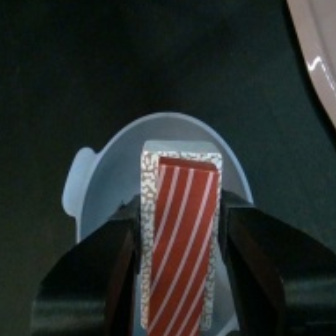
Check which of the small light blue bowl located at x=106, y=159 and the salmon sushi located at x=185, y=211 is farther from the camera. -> small light blue bowl
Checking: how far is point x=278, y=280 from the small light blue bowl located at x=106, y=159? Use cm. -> 18.7
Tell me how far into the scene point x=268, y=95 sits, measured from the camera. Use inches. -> 9.6
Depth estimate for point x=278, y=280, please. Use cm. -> 7.5
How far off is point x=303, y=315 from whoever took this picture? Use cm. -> 7.2
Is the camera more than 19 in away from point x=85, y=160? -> No.
